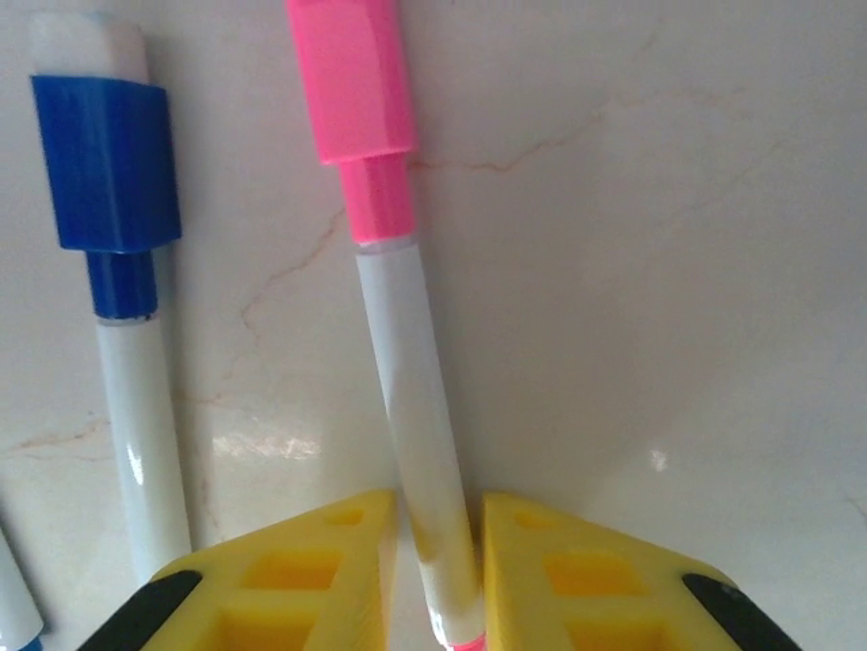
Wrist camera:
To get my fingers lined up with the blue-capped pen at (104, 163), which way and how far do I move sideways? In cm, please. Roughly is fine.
From here, 5 cm left.

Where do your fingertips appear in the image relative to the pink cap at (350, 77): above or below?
The fingertips appear below the pink cap at (350, 77) in the image.

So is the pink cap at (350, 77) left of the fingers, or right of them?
That's left.

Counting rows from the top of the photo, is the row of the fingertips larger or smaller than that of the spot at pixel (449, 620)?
The row number is smaller for the fingertips.

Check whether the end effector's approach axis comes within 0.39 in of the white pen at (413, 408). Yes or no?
No.

